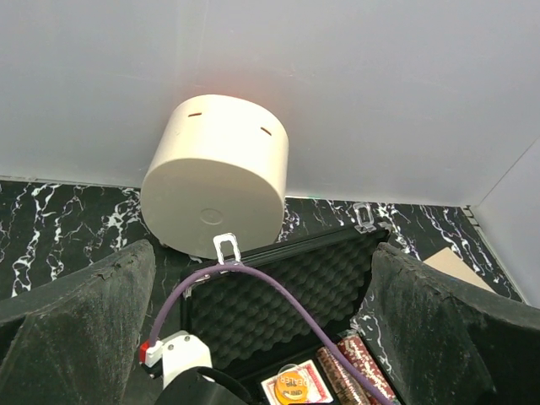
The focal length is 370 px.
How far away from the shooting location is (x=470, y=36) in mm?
650

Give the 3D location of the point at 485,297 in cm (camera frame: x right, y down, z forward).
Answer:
(5.2, 2.3, 8.7)

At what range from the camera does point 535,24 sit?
0.649 metres

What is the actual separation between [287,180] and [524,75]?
52.2cm

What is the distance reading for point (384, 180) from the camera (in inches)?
34.68

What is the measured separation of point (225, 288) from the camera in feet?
1.379

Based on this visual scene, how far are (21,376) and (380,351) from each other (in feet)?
2.133

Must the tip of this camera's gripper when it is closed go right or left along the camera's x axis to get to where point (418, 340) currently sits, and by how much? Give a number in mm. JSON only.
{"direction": "right", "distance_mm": 46}

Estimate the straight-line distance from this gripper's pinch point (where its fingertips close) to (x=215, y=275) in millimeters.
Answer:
246

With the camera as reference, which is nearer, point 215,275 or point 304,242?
point 215,275

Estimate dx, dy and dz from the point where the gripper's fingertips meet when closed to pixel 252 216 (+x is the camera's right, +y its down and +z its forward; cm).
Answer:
(-2.4, 0.3, 42.1)

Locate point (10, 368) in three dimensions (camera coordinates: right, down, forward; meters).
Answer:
(-0.047, 0.030, 0.065)

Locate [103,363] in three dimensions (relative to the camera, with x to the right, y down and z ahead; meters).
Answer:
(-0.047, 0.045, 0.101)

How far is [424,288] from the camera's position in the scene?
0.099 metres

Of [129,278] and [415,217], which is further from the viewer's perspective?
[415,217]

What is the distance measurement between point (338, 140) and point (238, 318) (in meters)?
0.457

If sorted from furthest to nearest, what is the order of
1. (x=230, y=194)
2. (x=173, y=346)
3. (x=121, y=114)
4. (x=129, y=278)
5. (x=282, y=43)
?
1. (x=121, y=114)
2. (x=282, y=43)
3. (x=230, y=194)
4. (x=173, y=346)
5. (x=129, y=278)

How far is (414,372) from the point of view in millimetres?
107

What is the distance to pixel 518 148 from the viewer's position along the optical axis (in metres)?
0.865

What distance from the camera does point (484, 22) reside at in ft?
2.083

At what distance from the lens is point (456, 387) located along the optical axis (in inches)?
3.26

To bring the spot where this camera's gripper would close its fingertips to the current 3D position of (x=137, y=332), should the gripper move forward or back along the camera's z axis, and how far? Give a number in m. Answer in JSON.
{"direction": "back", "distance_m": 0.021}

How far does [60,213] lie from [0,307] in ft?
2.228

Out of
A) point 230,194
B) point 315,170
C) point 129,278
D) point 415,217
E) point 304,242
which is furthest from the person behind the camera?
point 415,217

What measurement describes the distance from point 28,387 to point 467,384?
3.57 inches

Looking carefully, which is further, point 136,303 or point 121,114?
point 121,114

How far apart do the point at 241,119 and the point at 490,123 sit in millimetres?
580
